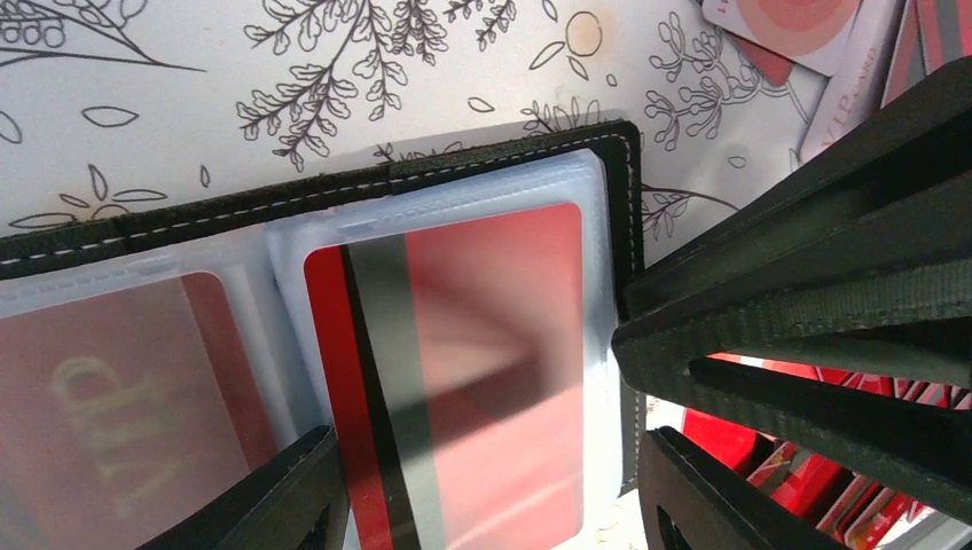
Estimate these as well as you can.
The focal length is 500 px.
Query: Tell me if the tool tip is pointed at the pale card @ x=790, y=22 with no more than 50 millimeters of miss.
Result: no
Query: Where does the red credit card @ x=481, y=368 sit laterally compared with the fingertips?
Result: left: 3 millimeters
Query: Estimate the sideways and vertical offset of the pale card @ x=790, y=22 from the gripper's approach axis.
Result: right: 74 millimeters, up: 77 millimeters
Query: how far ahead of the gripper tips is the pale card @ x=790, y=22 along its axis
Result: 70 millimeters
